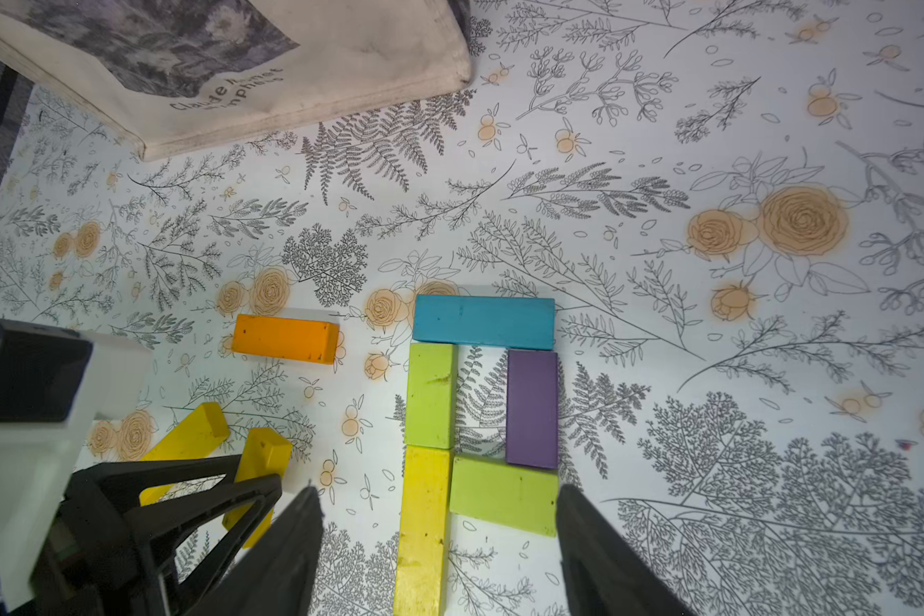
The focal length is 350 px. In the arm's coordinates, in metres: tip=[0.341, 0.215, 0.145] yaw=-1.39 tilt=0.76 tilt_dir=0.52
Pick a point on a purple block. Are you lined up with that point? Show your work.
Purple block: at (531, 381)
Spot straight below the gripper: (500, 445)
Offset right in the image ≈ 0.022 m
Offset up in the image ≈ 0.035 m
Image right, in the arm's axes = (cos(yaw), sin(yaw)) = (cos(-1.39), sin(-1.39)) = (0.180, -0.984)
Image up, in the arm's axes = (-sin(yaw), cos(yaw)) = (0.984, 0.180)
Move = offset right × image right + offset up × image up = 0.022 × (0.180, -0.984) + 0.035 × (0.984, 0.180) = (0.038, -0.015) m
Target = tip + move = (0.341, 0.215) + (0.038, -0.015) = (0.379, 0.200) m
Length of the move = √(0.038² + (-0.015)²) = 0.041 m
Lined up (within 0.02 m)? 0.041 ≥ 0.02, so no
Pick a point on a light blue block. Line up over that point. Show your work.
Light blue block: at (507, 322)
Spot straight below the gripper: (500, 445)
Offset right in the image ≈ 0.009 m
Offset up in the image ≈ 0.068 m
Image right, in the arm's axes = (cos(yaw), sin(yaw)) = (cos(-1.39), sin(-1.39)) = (0.180, -0.984)
Image up, in the arm's axes = (-sin(yaw), cos(yaw)) = (0.984, 0.180)
Move = offset right × image right + offset up × image up = 0.009 × (0.180, -0.984) + 0.068 × (0.984, 0.180) = (0.069, 0.003) m
Target = tip + move = (0.341, 0.215) + (0.069, 0.003) = (0.410, 0.218) m
Length of the move = √(0.069² + 0.003²) = 0.069 m
Already lined up (within 0.02 m)? 0.069 ≥ 0.02, so no
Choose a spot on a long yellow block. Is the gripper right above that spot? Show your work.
Long yellow block: at (427, 462)
Spot straight below the gripper: (500, 445)
Offset right in the image ≈ -0.042 m
Offset up in the image ≈ -0.010 m
Image right, in the arm's axes = (cos(yaw), sin(yaw)) = (cos(-1.39), sin(-1.39)) = (0.180, -0.984)
Image up, in the arm's axes = (-sin(yaw), cos(yaw)) = (0.984, 0.180)
Move = offset right × image right + offset up × image up = -0.042 × (0.180, -0.984) + (-0.010) × (0.984, 0.180) = (-0.017, 0.040) m
Target = tip + move = (0.341, 0.215) + (-0.017, 0.040) = (0.324, 0.255) m
Length of the move = √((-0.017)² + 0.040²) = 0.043 m
Lined up (within 0.02 m)? 0.043 ≥ 0.02, so no
